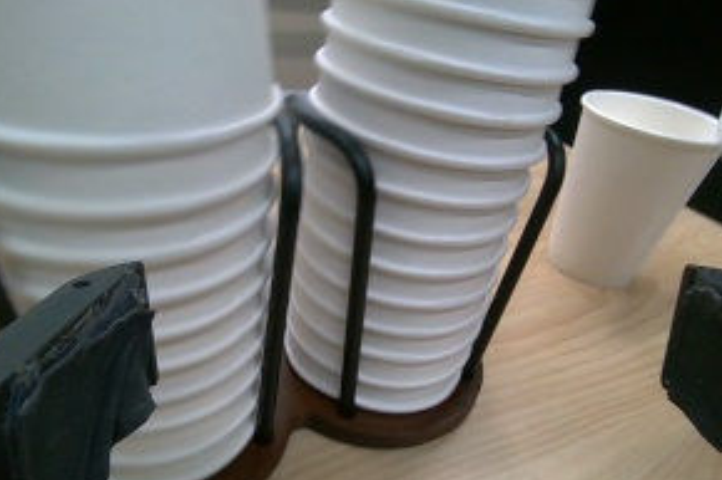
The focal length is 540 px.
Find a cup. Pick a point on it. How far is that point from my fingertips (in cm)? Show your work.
Where the fingertips would meet: pixel (399, 311), depth ~ 11.4 cm
Cup: pixel (646, 155), depth ~ 30.2 cm
Ahead = object depth - fingertip depth = 30.2 - 11.4 = 18.8 cm
Right of the fingertips ~ 15.5 cm
Down from the fingertips ~ -7.5 cm
Straight-line distance = sqrt(ahead**2 + right**2 + down**2) = sqrt(18.8**2 + 15.5**2 + (-7.5)**2) = 25.5 cm
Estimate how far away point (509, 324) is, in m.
0.315
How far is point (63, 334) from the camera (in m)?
0.071
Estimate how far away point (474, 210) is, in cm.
18.1
